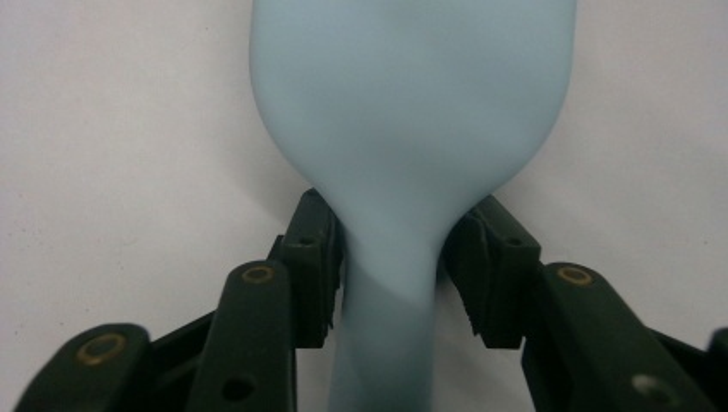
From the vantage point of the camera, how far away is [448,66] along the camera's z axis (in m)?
0.071

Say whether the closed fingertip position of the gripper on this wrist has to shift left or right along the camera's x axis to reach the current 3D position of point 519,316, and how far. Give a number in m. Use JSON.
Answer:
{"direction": "right", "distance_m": 0.022}

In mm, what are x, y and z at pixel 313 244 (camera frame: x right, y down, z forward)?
(-10, 7, 72)

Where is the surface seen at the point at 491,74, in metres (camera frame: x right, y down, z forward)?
(0.025, -0.025, 0.072)

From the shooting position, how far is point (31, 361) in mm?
107

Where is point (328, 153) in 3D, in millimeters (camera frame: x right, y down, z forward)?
(-7, -11, 77)

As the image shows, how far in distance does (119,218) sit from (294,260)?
72mm

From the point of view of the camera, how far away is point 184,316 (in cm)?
10.8

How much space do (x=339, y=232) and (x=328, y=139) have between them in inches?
0.86

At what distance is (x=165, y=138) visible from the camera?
0.113 meters

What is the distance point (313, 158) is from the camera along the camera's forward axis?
7.8cm

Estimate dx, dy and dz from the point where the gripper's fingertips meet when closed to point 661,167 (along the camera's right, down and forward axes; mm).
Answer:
(82, -18, 0)

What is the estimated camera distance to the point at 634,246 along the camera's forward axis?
110mm

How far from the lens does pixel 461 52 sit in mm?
71

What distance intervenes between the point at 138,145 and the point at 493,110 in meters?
0.102

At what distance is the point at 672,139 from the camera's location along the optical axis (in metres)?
0.113

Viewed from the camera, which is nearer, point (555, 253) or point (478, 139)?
point (478, 139)

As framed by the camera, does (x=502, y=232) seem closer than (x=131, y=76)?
Yes

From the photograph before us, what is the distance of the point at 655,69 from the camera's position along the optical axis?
11.5 cm

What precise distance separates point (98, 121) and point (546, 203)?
13.8 centimetres

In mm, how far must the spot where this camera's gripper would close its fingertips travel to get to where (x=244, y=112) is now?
57

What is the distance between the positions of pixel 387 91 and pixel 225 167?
0.202 feet

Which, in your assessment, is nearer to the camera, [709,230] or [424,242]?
[424,242]

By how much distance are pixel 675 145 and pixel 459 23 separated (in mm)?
90

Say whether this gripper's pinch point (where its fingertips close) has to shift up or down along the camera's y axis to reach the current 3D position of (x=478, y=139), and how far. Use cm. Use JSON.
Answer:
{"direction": "up", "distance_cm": 2.0}
